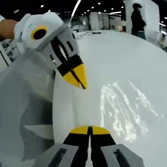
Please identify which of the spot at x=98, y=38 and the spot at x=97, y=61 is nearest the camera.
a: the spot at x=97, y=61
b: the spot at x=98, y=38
a
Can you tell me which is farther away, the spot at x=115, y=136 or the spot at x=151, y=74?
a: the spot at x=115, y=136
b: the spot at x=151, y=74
b
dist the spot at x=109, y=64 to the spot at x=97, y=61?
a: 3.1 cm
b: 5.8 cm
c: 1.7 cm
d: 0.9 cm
b
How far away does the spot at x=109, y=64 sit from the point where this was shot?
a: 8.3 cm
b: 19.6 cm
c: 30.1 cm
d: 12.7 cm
c
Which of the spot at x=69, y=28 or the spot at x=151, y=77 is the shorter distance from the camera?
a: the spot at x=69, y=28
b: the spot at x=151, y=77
a
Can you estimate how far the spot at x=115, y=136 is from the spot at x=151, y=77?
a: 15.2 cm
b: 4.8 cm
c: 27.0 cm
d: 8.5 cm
c
